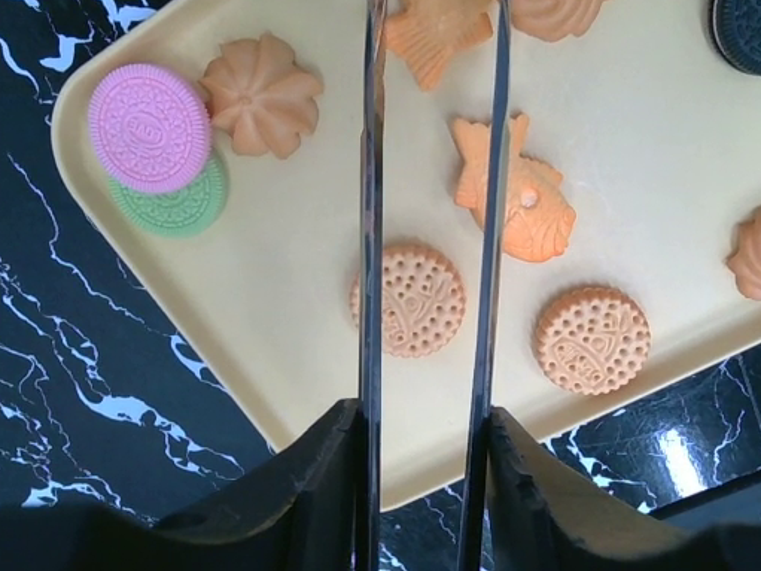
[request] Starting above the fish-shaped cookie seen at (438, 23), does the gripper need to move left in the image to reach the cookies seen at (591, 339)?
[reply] no
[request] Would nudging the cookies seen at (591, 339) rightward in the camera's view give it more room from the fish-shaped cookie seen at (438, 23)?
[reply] yes
